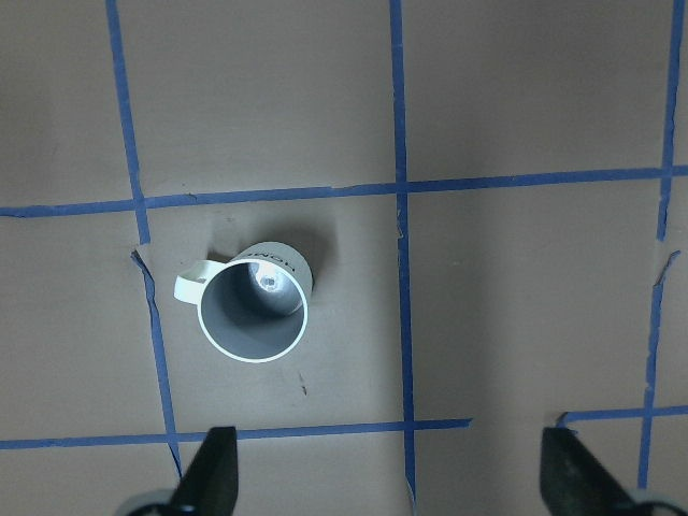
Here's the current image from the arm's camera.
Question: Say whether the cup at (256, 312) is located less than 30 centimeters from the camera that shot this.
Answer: No

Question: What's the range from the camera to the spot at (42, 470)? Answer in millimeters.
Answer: ~516 millimeters

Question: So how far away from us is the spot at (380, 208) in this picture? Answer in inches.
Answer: ~18.1 inches

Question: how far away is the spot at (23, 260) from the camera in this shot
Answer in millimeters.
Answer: ~470 millimeters

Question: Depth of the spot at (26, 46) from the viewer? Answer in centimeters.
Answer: ~43.1 centimeters

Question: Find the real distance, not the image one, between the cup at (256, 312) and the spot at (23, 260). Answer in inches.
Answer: ~8.9 inches

